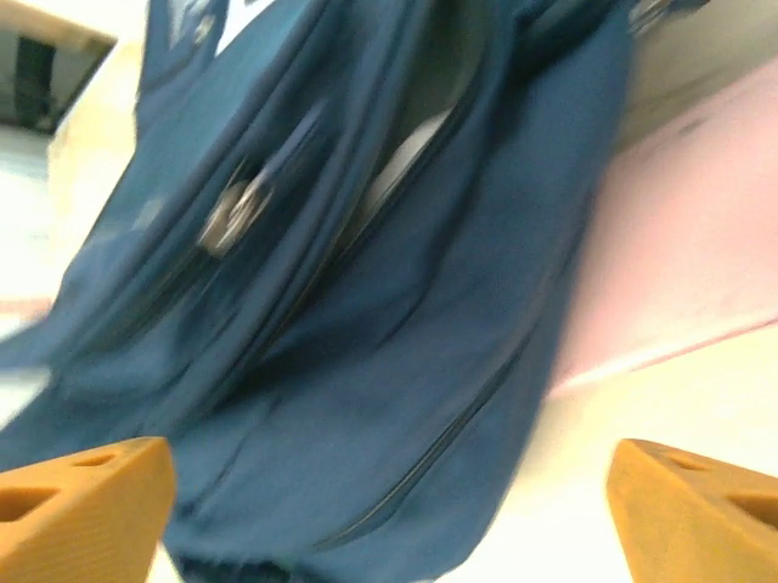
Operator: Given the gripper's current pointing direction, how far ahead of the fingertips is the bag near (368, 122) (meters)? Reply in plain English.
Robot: The approach-axis offset between the TCP and the bag near (368, 122) is 0.074 m.
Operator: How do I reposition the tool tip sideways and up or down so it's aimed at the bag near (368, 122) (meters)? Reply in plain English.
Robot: To center the bag near (368, 122) on the tool axis, the gripper moves 0.007 m to the left and 0.054 m up.
